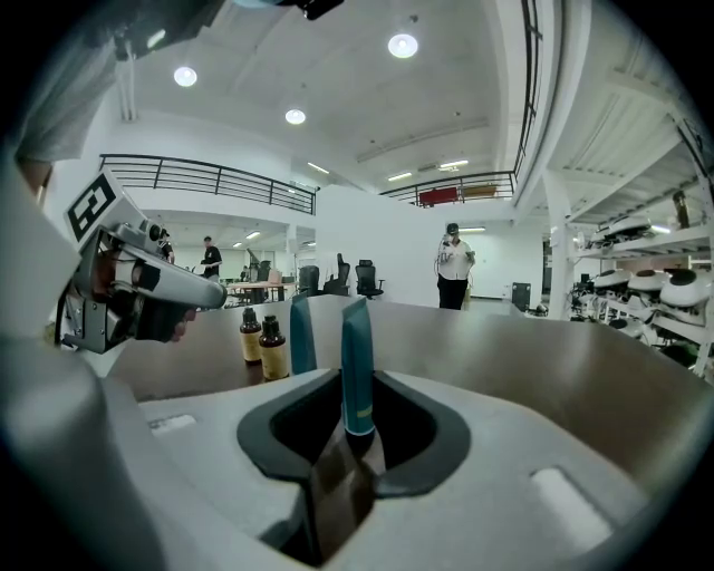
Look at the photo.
- quick q: the surface at (320, 231) under 6 meters from the cam? Answer yes or no.
= Yes
- Let me know the depth of the surface at (392, 351). Measure in metres. Round it. Digits only.
= 0.3
- From where this photo was taken, how far away is the surface at (290, 249) in metres? Round it. Digits only.
= 4.3
- The surface at (434, 149) and the surface at (504, 185): which of them is farther from the lens?
= surface at (434, 149)
- how far away is the surface at (452, 218) from the camera in this shot
Measure in metres. Round it. Digits only.
= 4.1
